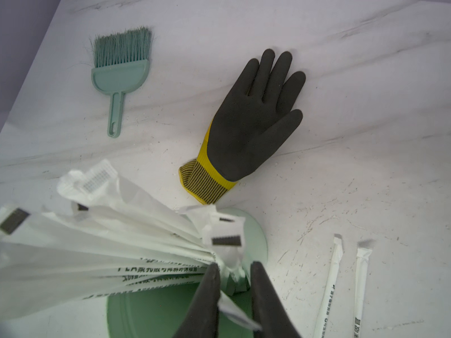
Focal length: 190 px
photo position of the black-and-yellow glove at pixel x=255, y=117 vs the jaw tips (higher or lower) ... higher
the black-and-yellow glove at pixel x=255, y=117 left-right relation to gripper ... right
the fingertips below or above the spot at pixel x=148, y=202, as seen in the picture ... below
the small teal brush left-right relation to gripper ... left
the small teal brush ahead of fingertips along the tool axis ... 33 centimetres
